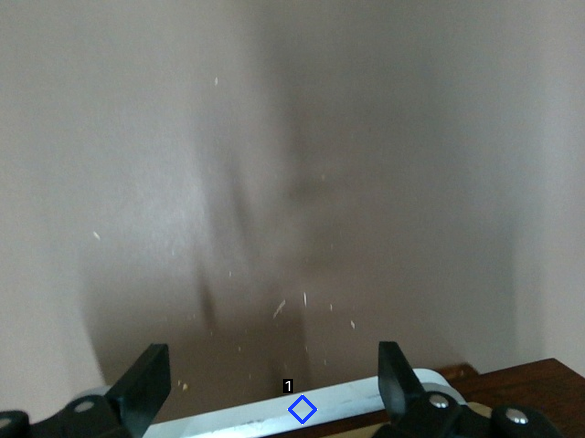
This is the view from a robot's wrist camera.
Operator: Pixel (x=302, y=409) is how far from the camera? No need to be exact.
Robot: Around 8 inches.
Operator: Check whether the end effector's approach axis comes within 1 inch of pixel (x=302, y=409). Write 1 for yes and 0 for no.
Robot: 0
